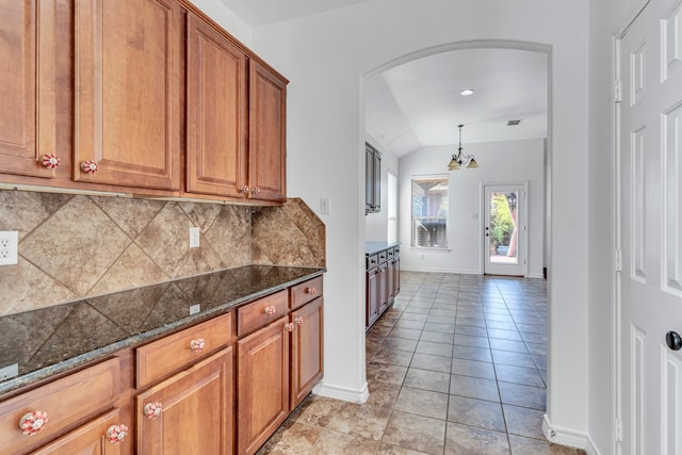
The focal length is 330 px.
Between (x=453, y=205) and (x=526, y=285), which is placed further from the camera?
(x=453, y=205)

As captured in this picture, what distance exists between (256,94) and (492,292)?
16.8 feet

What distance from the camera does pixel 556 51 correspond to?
1866 millimetres

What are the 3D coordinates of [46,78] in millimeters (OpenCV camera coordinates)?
(-947, -480, 1062)

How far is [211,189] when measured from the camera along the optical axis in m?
1.73

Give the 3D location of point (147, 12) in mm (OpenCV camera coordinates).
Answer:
(-819, -911, 1398)

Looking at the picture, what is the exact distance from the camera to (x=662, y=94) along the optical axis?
119 cm

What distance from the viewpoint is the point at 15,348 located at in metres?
0.93

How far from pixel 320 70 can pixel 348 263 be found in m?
1.39

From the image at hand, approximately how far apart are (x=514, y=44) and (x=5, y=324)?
2.74m

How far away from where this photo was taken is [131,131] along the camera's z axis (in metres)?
1.33

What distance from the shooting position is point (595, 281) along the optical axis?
1.75 meters

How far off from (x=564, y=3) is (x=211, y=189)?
220cm

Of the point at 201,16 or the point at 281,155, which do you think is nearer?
the point at 201,16

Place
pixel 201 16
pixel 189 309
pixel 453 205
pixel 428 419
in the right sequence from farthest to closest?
pixel 453 205 → pixel 428 419 → pixel 201 16 → pixel 189 309

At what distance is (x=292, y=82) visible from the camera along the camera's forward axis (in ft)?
7.95

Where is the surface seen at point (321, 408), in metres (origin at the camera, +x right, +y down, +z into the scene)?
(-0.13, 1.22, 2.22)

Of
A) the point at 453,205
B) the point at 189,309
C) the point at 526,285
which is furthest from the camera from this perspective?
the point at 453,205

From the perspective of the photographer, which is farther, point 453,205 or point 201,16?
point 453,205

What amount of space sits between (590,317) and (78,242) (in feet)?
8.46

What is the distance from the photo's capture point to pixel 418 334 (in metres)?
3.64

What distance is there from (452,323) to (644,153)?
3034 millimetres

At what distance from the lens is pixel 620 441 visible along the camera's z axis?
1472 millimetres
